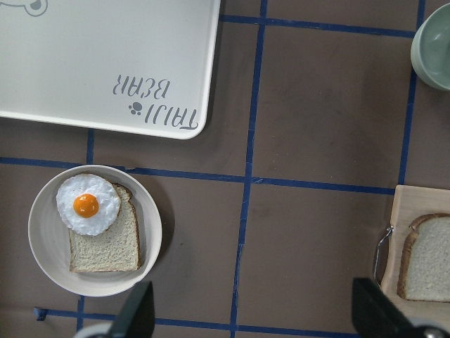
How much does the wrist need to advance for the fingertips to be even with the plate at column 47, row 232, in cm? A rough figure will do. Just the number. 33
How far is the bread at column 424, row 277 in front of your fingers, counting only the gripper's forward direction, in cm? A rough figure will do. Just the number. 32
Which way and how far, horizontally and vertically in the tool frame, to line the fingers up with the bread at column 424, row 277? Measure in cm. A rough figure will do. right by 28, down by 14
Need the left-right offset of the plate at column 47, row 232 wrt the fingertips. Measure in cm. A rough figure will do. left by 29
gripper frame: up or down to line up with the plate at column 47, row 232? down
